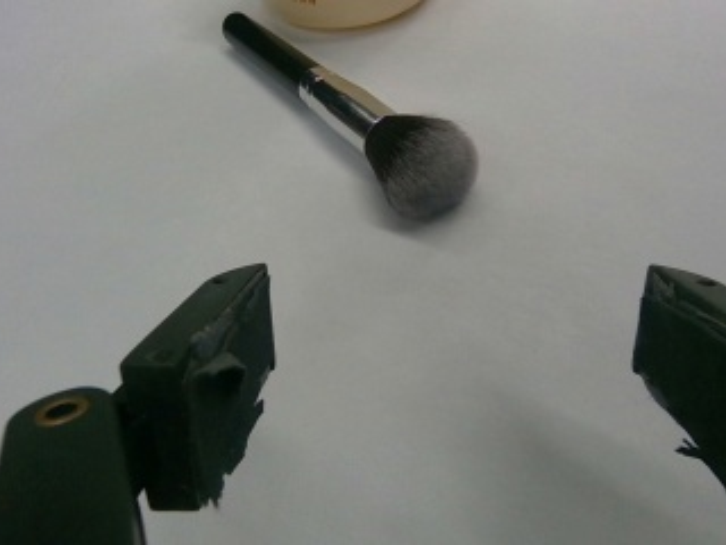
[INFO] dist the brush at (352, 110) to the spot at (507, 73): 80 millimeters
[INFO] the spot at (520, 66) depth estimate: 217 millimeters
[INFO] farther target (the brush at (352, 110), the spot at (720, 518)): The brush at (352, 110)
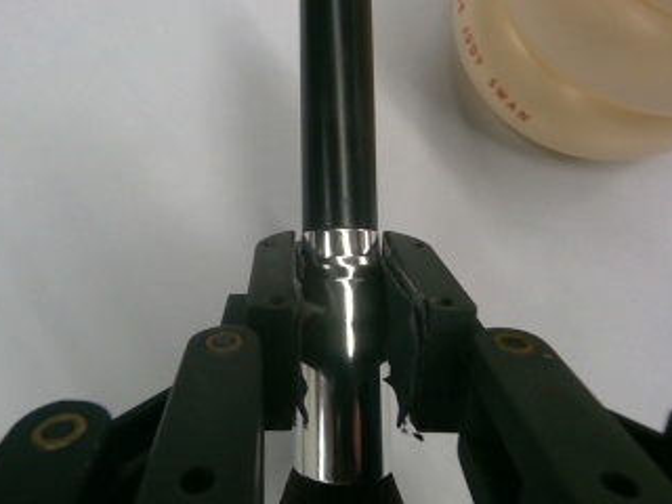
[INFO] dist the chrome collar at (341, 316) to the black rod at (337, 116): 41 millimeters
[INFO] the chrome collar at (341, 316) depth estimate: 91 millimeters
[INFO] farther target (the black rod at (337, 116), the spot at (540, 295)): The spot at (540, 295)
